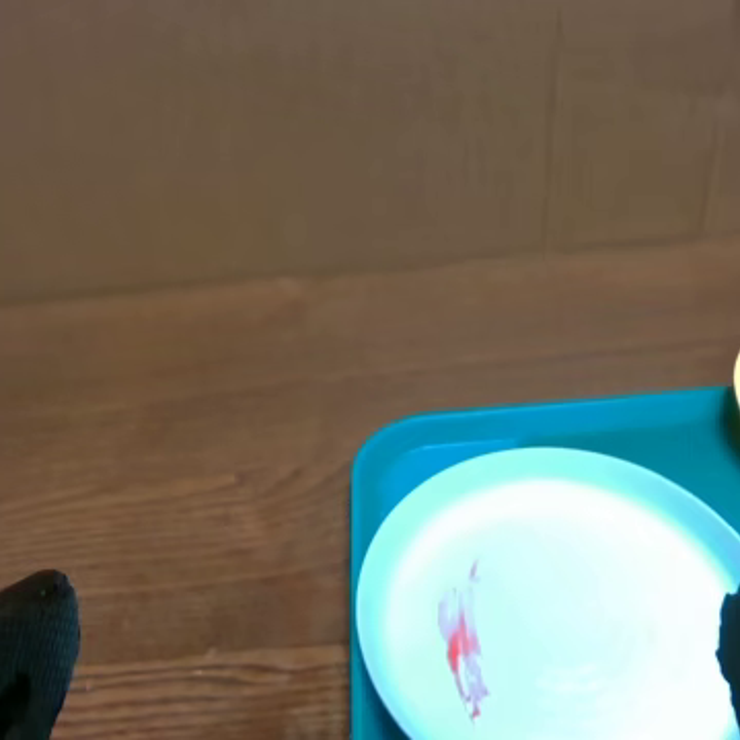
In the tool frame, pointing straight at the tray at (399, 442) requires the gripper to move down.
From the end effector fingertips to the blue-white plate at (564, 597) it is 0.25m.
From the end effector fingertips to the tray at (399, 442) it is 0.31m.
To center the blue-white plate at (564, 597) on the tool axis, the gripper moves 0.08m right and 0.17m down.
